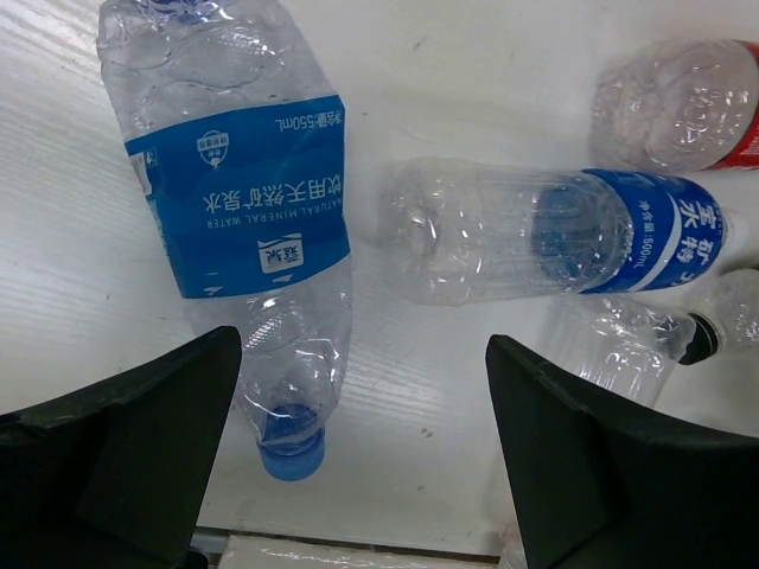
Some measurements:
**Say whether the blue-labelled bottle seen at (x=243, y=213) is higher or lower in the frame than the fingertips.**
higher

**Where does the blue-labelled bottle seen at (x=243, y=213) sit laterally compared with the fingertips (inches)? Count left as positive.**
1.6

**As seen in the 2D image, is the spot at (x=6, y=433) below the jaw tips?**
yes

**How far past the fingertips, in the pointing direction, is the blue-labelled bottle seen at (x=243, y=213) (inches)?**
1.5

